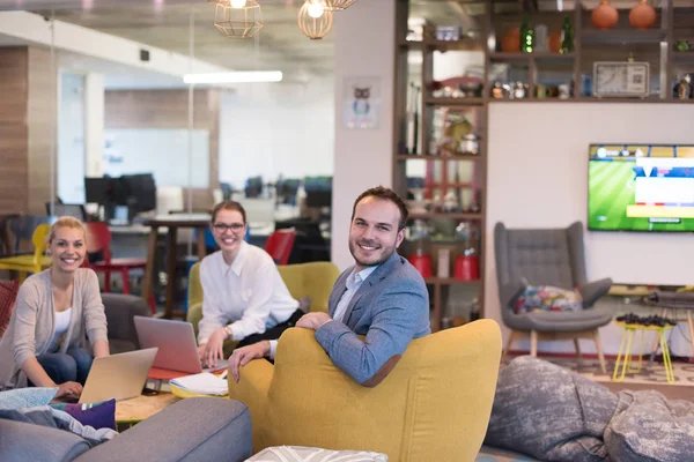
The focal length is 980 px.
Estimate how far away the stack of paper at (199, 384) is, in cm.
368.1
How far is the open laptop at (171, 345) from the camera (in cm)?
398.4
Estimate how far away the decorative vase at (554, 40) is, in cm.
778.1
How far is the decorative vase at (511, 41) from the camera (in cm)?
776.6
